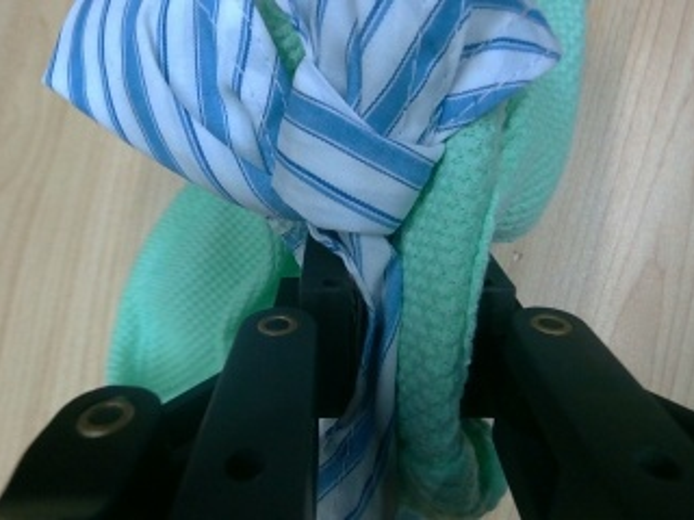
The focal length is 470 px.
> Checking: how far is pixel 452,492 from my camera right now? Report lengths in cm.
8.4 cm
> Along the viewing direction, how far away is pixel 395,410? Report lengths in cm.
8.4 cm
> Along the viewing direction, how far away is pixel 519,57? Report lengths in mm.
76 mm
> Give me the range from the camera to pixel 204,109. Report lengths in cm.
8.3 cm
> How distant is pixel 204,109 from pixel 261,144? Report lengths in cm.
1.2 cm
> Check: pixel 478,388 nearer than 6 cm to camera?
No
